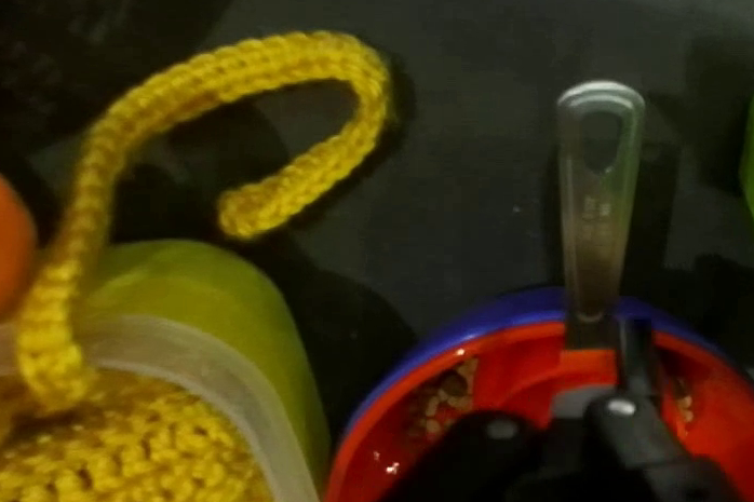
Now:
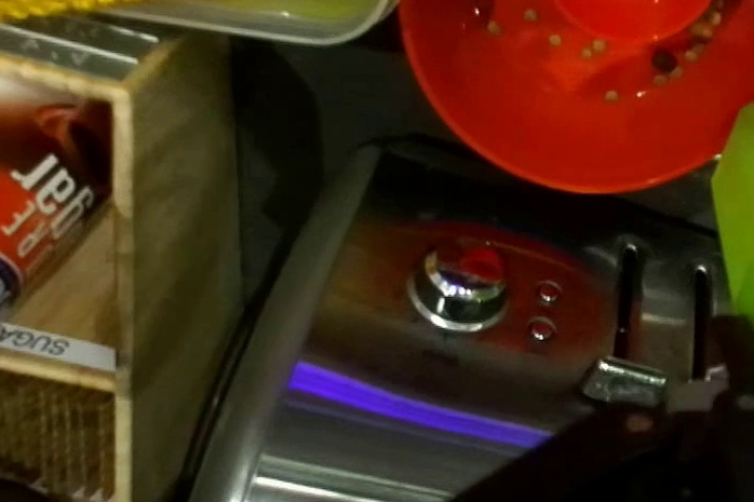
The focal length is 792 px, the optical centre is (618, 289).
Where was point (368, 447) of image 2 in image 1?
out of view
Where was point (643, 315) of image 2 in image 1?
out of view
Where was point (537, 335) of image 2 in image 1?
out of view
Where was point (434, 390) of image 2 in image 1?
out of view
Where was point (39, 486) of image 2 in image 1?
out of view
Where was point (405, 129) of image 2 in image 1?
out of view
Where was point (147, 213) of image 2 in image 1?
out of view
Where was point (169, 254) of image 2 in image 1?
out of view
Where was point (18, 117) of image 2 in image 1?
out of view
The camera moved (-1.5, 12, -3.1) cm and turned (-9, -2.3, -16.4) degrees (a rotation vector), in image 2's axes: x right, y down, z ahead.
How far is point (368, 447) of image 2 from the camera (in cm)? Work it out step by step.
Match in image 1: out of view, so can't triangulate
Estimated depth ≈ 26.6 cm
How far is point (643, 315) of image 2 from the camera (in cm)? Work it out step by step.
Match in image 1: out of view, so can't triangulate
Estimated depth ≈ 33.6 cm
